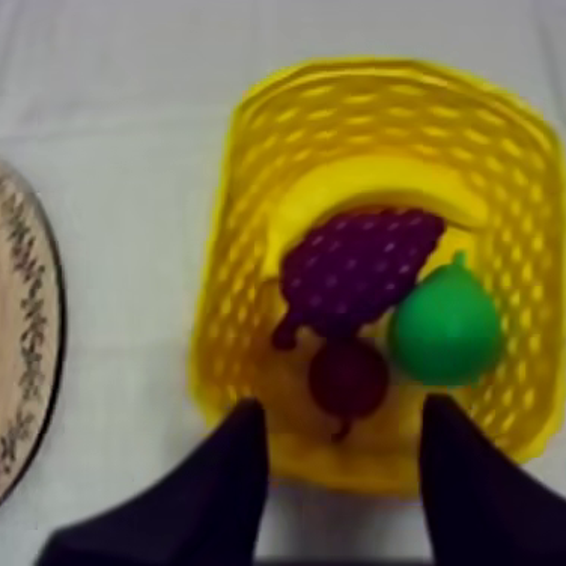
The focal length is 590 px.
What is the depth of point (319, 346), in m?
0.346
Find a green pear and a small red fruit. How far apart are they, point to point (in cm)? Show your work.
Green pear: pixel (443, 328), depth ≈ 31.4 cm
Small red fruit: pixel (346, 375), depth ≈ 33.7 cm
Difference across the image ≈ 6.0 cm
Depth difference = 33.7 − 31.4 = 2.3 cm
Total distance = √(difference across the image² + depth difference²) = √(6.0² + 2.3²) = 6.4 cm
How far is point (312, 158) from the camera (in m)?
0.352
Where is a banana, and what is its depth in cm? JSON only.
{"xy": [357, 193], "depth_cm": 35.3}
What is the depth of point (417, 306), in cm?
31.9
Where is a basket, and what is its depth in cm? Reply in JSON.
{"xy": [508, 196], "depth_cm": 35.4}
